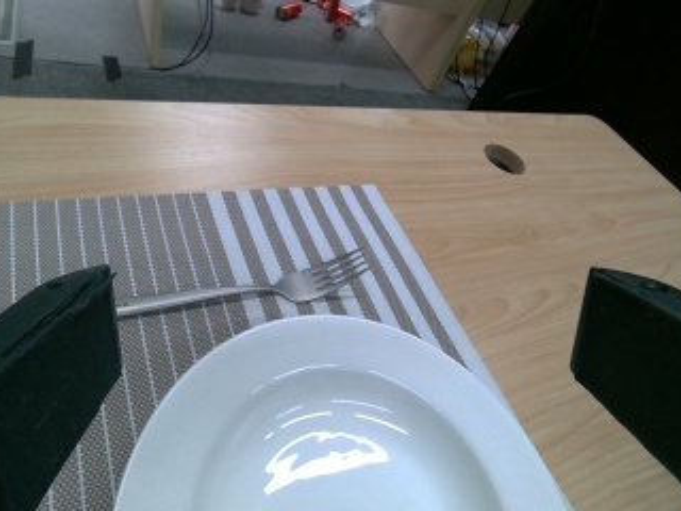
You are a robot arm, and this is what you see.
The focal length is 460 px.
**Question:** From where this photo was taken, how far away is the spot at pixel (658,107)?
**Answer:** 127 cm

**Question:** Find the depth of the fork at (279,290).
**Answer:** 30 cm

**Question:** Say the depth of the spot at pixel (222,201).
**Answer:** 34 cm

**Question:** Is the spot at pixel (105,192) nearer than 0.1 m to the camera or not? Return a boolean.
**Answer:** False

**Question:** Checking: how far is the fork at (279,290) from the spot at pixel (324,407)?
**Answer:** 9 cm

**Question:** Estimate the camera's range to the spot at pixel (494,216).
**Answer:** 44 cm

